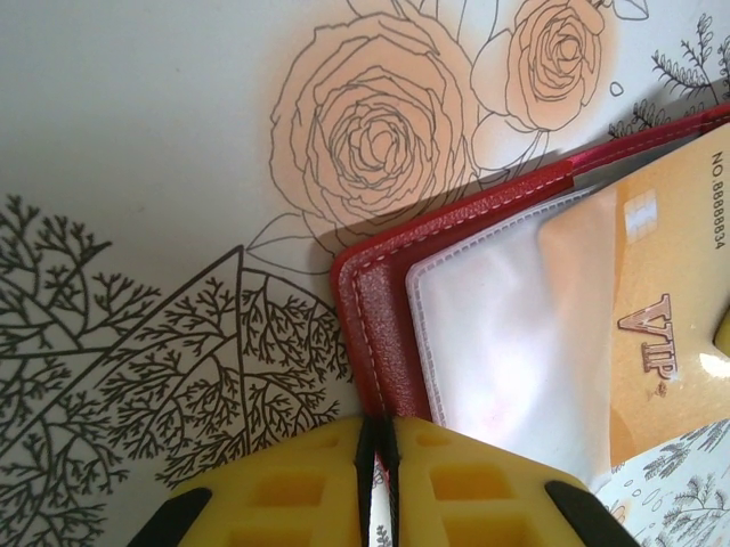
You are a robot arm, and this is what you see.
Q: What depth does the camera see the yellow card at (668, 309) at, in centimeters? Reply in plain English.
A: About 11.3 centimetres from the camera.
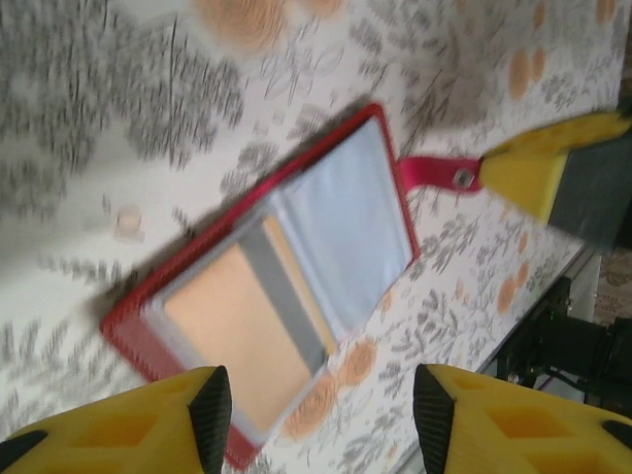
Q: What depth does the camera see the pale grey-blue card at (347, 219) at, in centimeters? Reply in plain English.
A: About 19.7 centimetres from the camera.
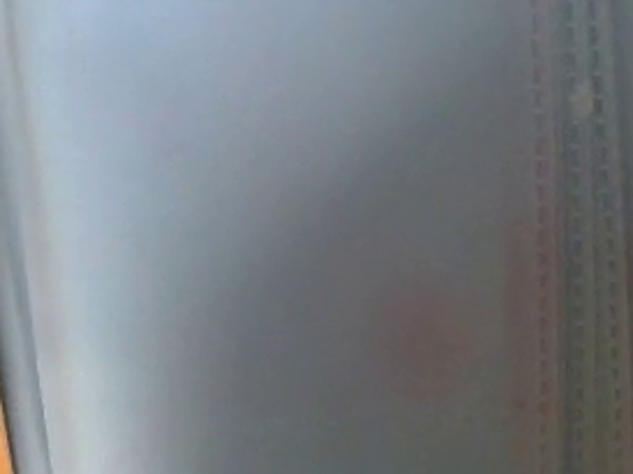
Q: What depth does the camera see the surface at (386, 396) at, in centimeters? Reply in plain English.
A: About 9.1 centimetres from the camera.
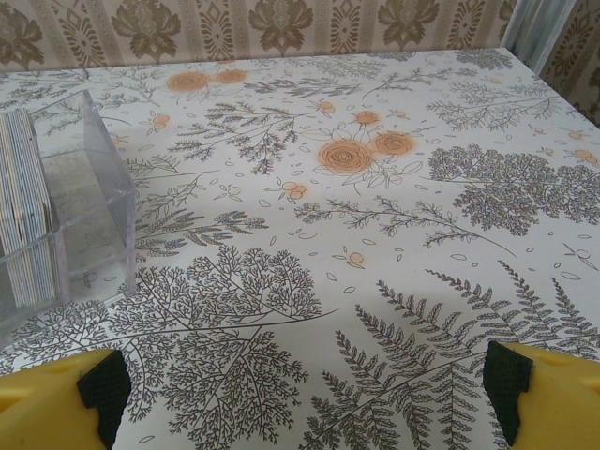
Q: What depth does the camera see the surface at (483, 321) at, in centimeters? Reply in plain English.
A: About 18.3 centimetres from the camera.
